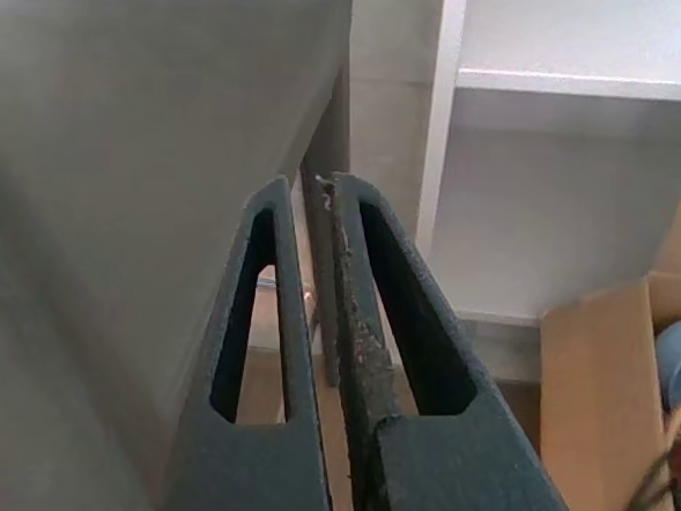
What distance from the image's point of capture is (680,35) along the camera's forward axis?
66.6 cm

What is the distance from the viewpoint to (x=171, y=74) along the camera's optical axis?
1.503ft

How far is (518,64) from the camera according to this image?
65.2 cm

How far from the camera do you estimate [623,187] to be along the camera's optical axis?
1.012 m

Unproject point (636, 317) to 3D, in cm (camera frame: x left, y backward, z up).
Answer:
(-29.3, -77.4, -6.1)

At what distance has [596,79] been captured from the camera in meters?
0.635

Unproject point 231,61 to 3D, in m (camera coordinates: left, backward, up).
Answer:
(0.069, -0.465, 0.123)

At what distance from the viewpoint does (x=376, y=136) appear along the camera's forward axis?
1273mm

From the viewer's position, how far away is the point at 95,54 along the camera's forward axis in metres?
0.473

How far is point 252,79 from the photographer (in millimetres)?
454

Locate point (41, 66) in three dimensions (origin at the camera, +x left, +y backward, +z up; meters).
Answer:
(0.196, -0.467, 0.124)

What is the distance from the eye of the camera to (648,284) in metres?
0.791

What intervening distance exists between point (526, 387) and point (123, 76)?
678 mm

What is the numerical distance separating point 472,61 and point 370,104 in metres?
0.677
